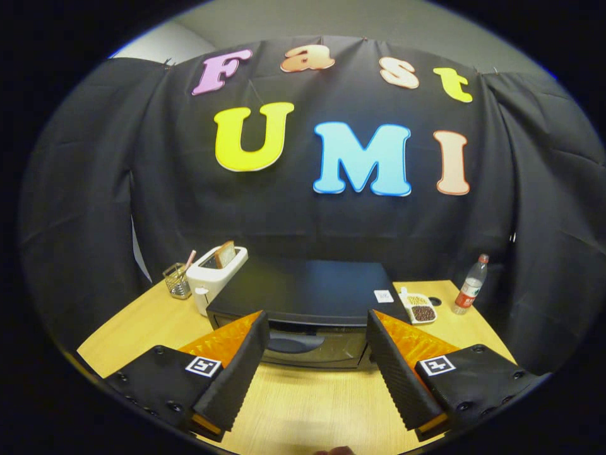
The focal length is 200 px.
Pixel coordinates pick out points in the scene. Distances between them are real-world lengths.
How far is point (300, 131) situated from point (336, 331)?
71.6cm

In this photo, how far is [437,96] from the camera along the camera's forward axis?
0.553 meters

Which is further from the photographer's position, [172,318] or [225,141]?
[225,141]

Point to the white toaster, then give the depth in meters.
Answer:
(214, 271), 0.434 meters

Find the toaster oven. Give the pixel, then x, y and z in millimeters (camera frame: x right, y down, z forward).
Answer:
(304, 297), at (1, 136, 328)

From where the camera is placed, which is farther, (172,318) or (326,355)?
(172,318)

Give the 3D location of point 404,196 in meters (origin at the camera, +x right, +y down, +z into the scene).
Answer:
(0.382, -0.135, 0.692)

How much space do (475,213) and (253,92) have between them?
111.0 centimetres

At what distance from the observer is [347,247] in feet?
2.479

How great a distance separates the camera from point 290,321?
0.866 ft

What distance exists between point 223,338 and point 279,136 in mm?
742

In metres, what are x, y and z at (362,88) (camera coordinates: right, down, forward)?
(0.219, -0.648, 0.600)

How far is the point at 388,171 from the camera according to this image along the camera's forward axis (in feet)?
2.210

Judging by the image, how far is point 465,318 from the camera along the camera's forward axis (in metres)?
0.396

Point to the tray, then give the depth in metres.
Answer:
(418, 309), 0.469 metres

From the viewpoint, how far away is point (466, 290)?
0.415 meters

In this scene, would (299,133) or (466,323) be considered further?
(299,133)

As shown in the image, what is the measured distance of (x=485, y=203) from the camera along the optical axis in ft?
2.003

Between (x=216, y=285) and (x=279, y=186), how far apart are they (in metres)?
0.459

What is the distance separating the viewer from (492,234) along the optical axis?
0.619 m
